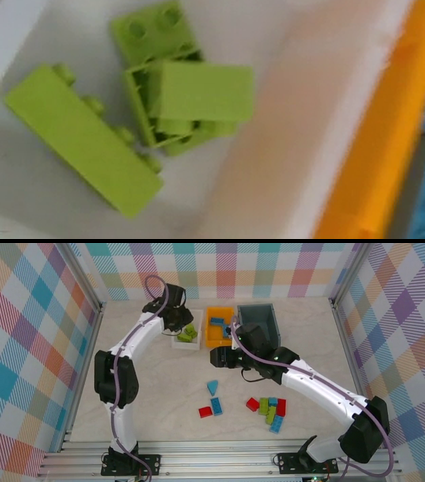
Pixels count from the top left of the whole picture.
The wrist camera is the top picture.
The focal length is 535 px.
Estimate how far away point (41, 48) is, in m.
0.218
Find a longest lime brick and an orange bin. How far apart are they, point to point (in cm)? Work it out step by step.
Longest lime brick: pixel (84, 140), depth ≈ 19.4 cm
Orange bin: pixel (363, 183), depth ≈ 20.4 cm
Offset across the image ≈ 10.4 cm
Depth offset = 20.4 - 19.4 = 1.0 cm
Straight-line distance = √(offset across the image² + depth offset²) = √(10.4² + 1.0²) = 10.4 cm
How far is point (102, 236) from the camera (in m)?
0.227
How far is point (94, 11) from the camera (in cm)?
22.7
